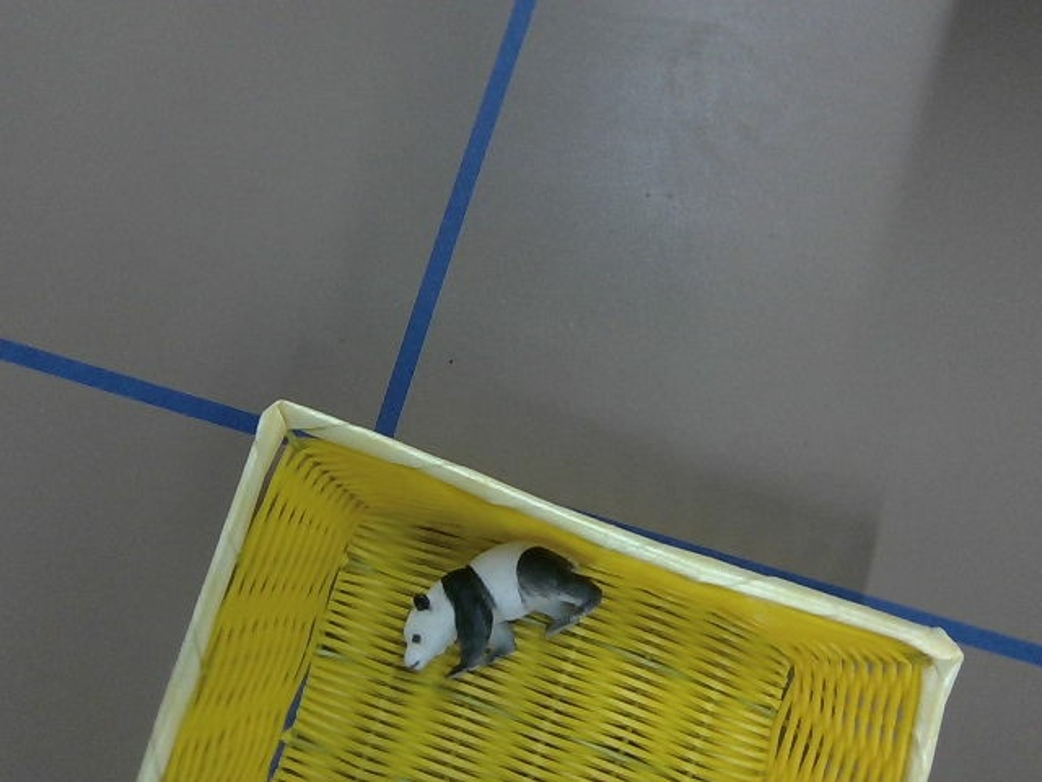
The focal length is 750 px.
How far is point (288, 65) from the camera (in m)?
0.380
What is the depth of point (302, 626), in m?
0.337
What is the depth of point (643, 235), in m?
0.379
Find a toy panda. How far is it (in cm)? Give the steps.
Position in the image: (518, 579)
Edge pixels: (406, 649), (572, 566)
Apparent size = √((572 - 406)² + (649 - 566)²) = 186 px
Real size ≈ 7.9 cm
Distance = focal length · real size / apparent size = 750 · 7.9 / 186 = 31.9 cm
